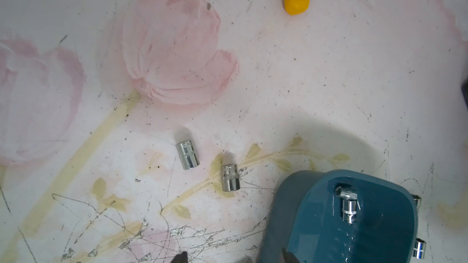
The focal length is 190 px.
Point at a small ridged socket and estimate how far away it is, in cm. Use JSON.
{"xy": [185, 149], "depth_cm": 18.9}
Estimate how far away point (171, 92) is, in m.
0.194
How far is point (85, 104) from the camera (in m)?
0.174
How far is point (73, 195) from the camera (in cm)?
17.9
